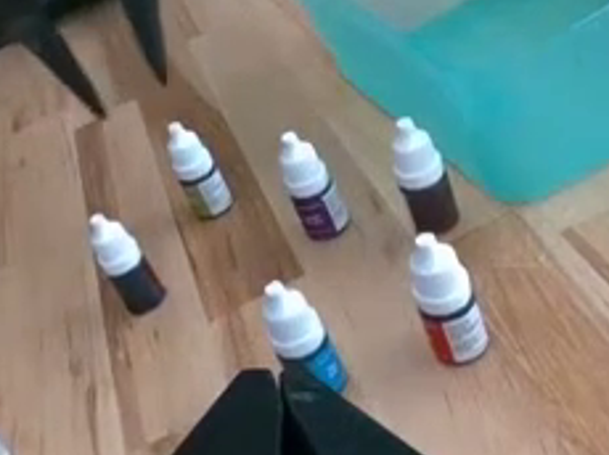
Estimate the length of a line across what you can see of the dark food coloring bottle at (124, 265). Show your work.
True span ≈ 4.7 cm
Opposite edges: (94, 215), (150, 308)
Apparent span = √((150 − 94)² + (308 − 215)²) = 109 px
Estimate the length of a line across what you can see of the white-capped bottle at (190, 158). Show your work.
True span ≈ 5.0 cm
Opposite edges: (172, 122), (219, 216)
Apparent span = √((219 − 172)² + (216 − 122)²) = 105 px
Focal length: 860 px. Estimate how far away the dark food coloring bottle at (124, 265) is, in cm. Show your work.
Distance from the camera = focal length × true span / apparent span = 860 × 4.7 / 109 = 37.1 cm
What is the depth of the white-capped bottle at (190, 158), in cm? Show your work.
Distance from the camera = focal length × true span / apparent span = 860 × 5.0 / 105 = 41.0 cm
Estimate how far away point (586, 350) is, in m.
0.270
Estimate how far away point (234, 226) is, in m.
0.398
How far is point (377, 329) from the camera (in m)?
0.314
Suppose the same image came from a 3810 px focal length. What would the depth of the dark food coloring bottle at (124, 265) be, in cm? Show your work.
Distance from the camera = focal length × true span / apparent span = 3810 × 4.7 / 109 = 164.3 cm
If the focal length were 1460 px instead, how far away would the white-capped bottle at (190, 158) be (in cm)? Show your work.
Distance from the camera = focal length × true span / apparent span = 1460 × 5.0 / 105 = 69.5 cm
